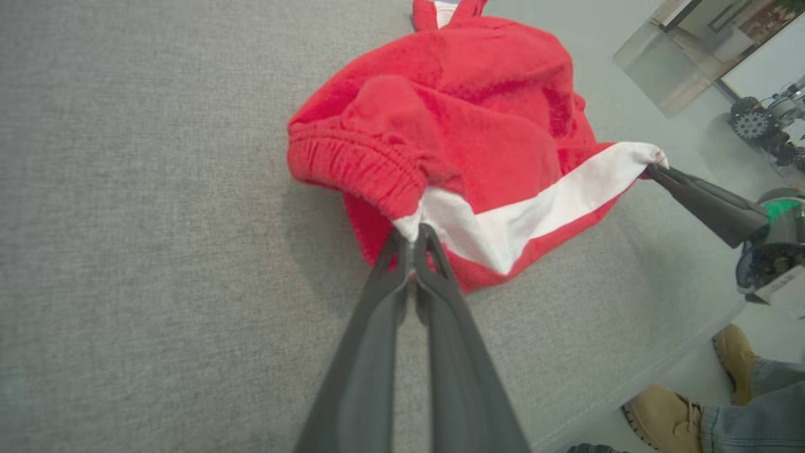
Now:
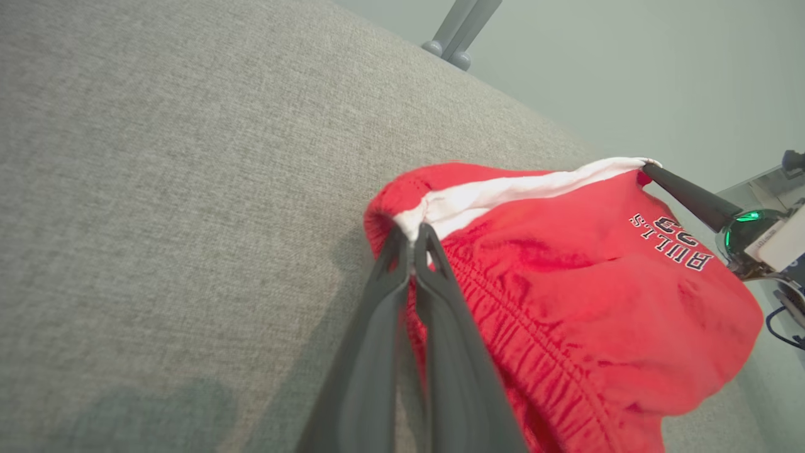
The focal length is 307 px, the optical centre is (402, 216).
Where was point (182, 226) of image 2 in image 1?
[99, 34]
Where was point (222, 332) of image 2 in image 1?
[136, 73]
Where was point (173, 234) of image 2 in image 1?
[95, 38]
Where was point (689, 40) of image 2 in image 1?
out of view
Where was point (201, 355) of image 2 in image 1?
[126, 82]
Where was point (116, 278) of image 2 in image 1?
[68, 56]
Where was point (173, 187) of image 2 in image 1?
[88, 20]
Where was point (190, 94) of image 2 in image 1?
out of view
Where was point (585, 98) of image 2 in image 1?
out of view
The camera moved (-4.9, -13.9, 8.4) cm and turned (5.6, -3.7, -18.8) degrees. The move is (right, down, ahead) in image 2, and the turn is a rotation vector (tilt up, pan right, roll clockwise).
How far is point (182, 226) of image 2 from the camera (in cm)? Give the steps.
Match in image 1: (99, 34)
Lens distortion: too large to triangulate
Estimated depth: about 10.1 cm
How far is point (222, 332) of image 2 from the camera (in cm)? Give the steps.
Match in image 1: (136, 73)
Lens distortion: too large to triangulate
Estimated depth: about 9.4 cm
